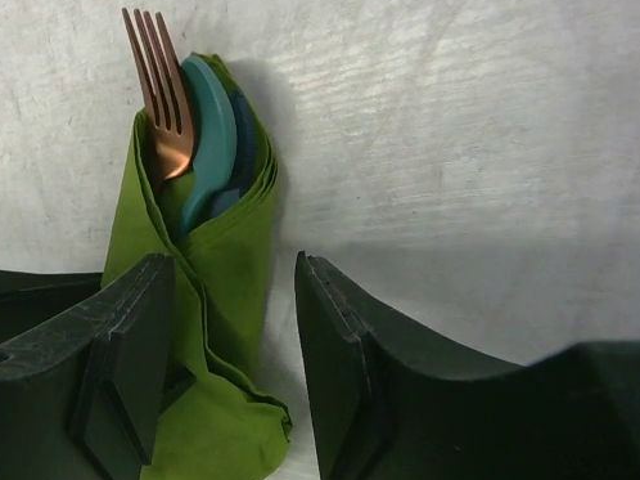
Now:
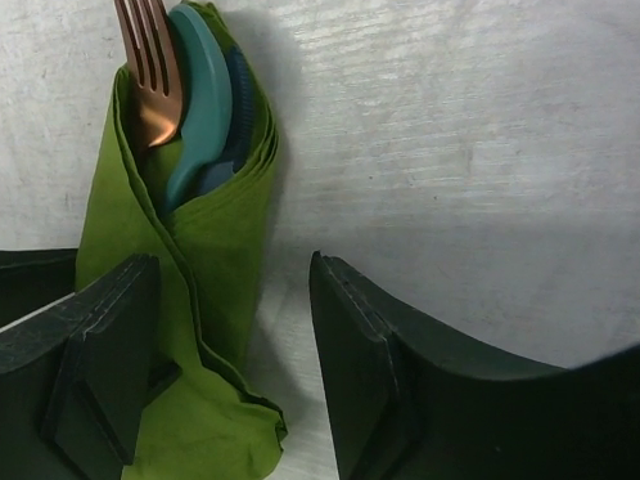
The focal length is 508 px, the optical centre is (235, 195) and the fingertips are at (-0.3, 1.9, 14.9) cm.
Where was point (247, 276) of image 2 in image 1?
[254, 291]
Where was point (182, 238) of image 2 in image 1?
[195, 258]
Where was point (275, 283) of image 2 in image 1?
[279, 297]
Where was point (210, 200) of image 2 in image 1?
[219, 222]
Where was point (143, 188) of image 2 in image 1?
[158, 215]
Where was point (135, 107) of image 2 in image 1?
[152, 145]
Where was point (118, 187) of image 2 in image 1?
[138, 214]
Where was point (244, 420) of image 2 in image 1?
[254, 419]
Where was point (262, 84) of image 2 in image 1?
[262, 121]
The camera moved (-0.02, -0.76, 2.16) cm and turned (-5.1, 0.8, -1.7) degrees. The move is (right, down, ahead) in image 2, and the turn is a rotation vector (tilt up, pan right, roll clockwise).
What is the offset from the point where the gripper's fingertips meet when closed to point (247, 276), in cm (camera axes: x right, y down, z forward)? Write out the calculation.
Match in image 1: (254, 291)
Lens distortion: small
Without the rotation = (254, 291) rotated by (5.1, -0.8, 1.7) degrees = (245, 245)
Shift in y = 245 - 276 = -31 px
Pixels from centre = 245 - 195 = 50 px
Depth = (focal length × move down - pixels from centre × move ahead) / shift = (508 × (-0.76) - 50 × 2.16) / (-31) = (-386.08 - 108) / (-31) = -494.08 / (-31) = 15.9 cm
Right of the camera = (x - centre x) × depth / focal length = (247 - 235) × 15.9 / 508 = 0.4 cm
Down from the camera = (y - centre y) × depth / focal length = (276 - 195) × 15.9 / 508 = 2.5 cm
Offset = (right, down, depth) - fingertips = (0.4, 2.5, 15.9) - (-0.3, 1.9, 14.9) = (0.7, 0.6, 1.0) cm
Between the fingers? maybe
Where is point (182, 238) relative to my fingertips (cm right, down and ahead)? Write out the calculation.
Match in image 1: (195, 258)
Lens distortion: small
Without the rotation = (195, 258) rotated by (5.1, -0.8, 1.7) degrees = (187, 211)
Shift in y = 211 - 238 = -27 px
Pixels from centre = 211 - 195 = 16 px
Depth = (focal length × move down - pixels from centre × move ahead) / shift = (508 × (-0.76) - 16 × 2.16) / (-27) = (-386.08 - 34.56) / (-27) = -420.64 / (-27) = 15.6 cm
Right of the camera = (x - centre x) × depth / focal length = (182 - 235) × 15.6 / 508 = -1.6 cm
Down from the camera = (y - centre y) × depth / focal length = (238 - 195) × 15.6 / 508 = 1.3 cm
Offset = (right, down, depth) - fingertips = (-1.6, 1.3, 15.6) - (-0.3, 1.9, 14.9) = (-1.3, -0.6, 0.7) cm
Between the fingers? maybe
